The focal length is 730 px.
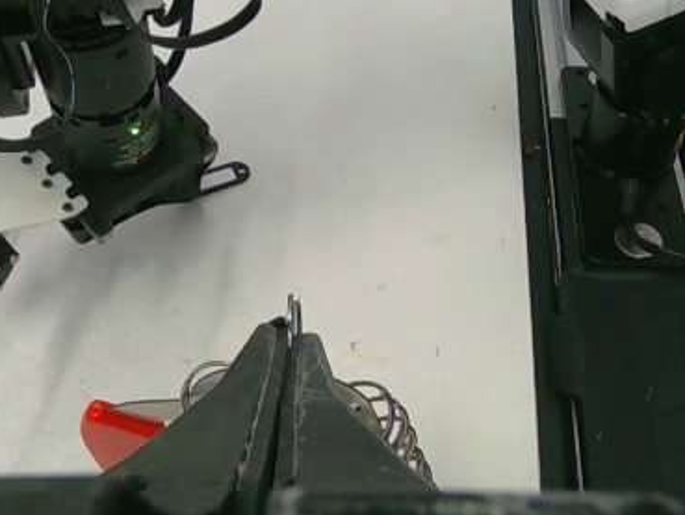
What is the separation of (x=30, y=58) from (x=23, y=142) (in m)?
0.055

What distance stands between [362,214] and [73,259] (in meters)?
0.201

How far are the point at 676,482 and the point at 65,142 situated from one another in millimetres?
366

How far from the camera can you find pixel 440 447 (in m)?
0.403

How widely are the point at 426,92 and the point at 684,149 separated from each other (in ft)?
0.643

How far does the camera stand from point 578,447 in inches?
15.92

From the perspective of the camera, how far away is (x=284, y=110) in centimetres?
57.9

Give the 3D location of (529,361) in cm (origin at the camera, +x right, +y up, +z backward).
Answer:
(11.0, -6.1, -43.5)

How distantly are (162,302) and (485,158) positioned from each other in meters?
0.254

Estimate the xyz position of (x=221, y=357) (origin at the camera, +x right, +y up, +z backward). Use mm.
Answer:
(-74, -61, -442)

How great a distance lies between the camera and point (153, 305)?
0.467m

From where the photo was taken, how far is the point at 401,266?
0.481 meters

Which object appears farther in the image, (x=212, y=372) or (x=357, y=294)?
(x=357, y=294)

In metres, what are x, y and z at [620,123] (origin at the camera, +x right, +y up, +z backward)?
(0.179, 0.086, -0.477)

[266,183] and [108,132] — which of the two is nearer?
[108,132]

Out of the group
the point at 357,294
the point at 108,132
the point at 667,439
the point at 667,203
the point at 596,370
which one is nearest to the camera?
the point at 108,132

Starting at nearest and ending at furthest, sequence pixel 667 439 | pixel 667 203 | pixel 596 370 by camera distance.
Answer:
1. pixel 667 439
2. pixel 596 370
3. pixel 667 203

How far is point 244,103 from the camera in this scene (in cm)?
58.5

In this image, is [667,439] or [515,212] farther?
[515,212]

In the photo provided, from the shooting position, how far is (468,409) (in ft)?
1.369

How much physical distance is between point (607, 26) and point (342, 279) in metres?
0.214

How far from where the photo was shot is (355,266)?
48.2 centimetres

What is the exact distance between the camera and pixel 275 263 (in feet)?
1.593
